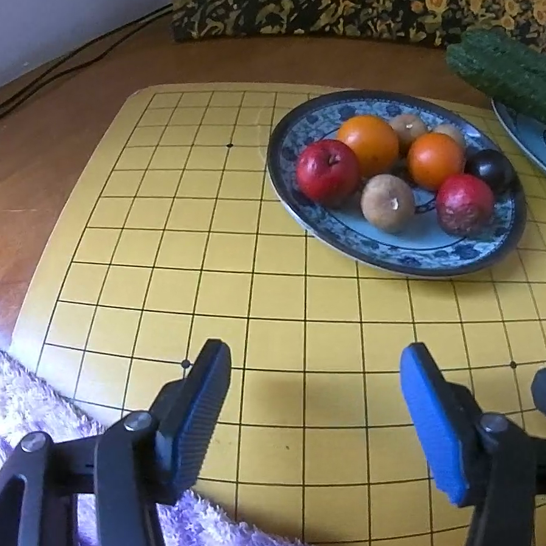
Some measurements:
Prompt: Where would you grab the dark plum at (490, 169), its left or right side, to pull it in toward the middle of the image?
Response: left

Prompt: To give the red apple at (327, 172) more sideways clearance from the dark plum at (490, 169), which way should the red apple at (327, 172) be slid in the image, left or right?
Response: left

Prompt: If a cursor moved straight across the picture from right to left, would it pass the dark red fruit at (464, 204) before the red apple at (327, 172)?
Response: yes

